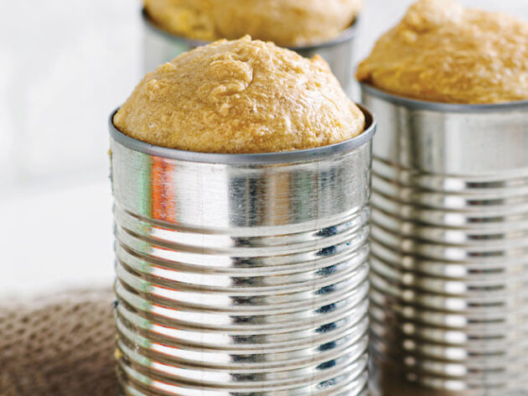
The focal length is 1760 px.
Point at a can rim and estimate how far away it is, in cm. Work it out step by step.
Pixel: (248, 158)
Opposite edges: (116, 141), (371, 136)
Span in pixels = √((371 - 116)² + (141 - 136)²) = 255 px
Real span ≈ 7.1 cm
Depth = focal length × real span / span in pixels = 1760 × 7.1 / 255 = 49.0 cm
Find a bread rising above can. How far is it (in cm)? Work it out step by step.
Pixel: (240, 101)
Opposite edges: (119, 108), (353, 102)
Span in pixels = √((353 - 119)² + (108 - 102)²) = 234 px
Real span ≈ 6.7 cm
Depth = focal length × real span / span in pixels = 1760 × 6.7 / 234 = 50.4 cm
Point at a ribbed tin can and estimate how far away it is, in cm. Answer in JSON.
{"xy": [242, 333], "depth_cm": 50.4}
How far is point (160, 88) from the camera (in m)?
0.51
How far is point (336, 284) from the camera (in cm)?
51.5
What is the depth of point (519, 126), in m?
0.56
